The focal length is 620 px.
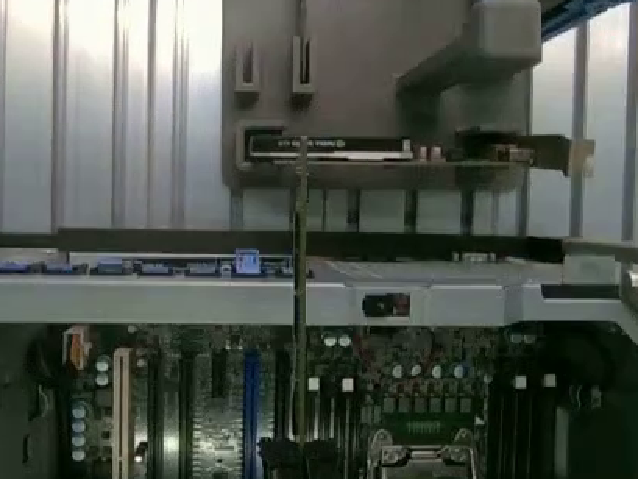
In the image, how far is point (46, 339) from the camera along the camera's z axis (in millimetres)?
341

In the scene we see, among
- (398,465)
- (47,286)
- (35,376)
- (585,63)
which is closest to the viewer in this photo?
(47,286)

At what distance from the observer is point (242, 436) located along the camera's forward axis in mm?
400

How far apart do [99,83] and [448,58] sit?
0.734 ft

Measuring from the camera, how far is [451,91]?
42.4 centimetres

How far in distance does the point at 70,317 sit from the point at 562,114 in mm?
361

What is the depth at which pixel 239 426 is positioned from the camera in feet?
1.310

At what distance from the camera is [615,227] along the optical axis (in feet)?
1.494

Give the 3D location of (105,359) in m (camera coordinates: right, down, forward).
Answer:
(-0.136, 0.076, 0.381)

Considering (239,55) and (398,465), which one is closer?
(239,55)

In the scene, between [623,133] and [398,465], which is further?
[623,133]

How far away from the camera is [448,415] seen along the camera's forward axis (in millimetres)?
421

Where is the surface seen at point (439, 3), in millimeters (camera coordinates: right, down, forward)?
(80, -159, 419)

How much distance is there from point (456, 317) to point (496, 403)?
0.191m

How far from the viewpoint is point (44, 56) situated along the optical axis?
38.8 cm

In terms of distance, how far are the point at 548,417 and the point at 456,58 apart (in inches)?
10.07

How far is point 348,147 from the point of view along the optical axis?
341 millimetres

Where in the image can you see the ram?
(301, 270)
